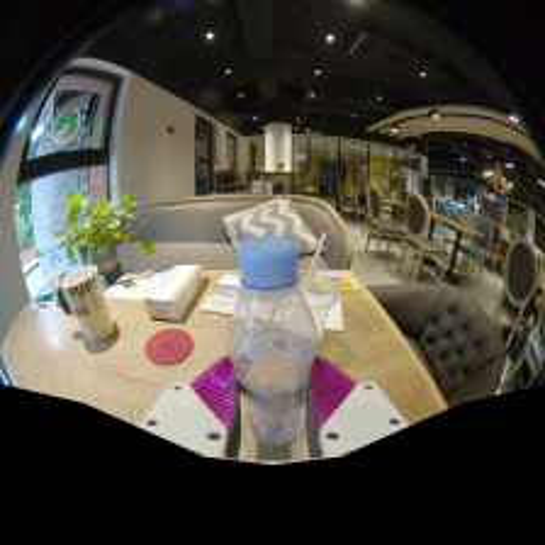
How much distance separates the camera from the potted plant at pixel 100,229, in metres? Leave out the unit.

0.44

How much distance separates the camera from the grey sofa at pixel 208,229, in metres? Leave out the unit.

1.46

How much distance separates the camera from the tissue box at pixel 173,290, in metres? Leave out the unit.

0.38

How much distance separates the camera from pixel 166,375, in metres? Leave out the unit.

0.26

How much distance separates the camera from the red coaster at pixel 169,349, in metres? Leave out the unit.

0.31

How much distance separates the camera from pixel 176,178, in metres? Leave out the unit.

2.59

